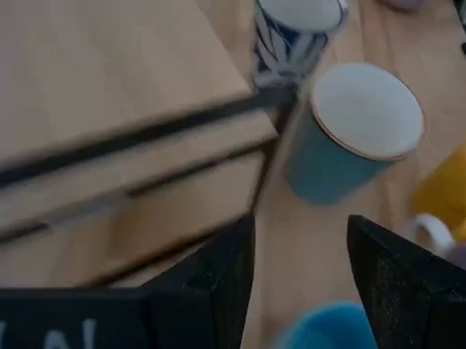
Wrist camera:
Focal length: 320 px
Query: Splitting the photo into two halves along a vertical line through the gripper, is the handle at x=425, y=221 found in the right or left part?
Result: right
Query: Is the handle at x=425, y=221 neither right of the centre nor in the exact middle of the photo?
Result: no
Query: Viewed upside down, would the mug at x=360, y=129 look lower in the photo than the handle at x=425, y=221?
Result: yes
